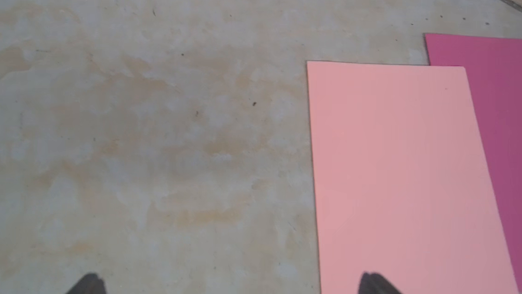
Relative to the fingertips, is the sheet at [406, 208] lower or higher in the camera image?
higher
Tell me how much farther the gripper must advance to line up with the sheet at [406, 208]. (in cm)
12.3 cm
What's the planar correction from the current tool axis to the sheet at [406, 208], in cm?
right by 14.3 cm; down by 8.8 cm
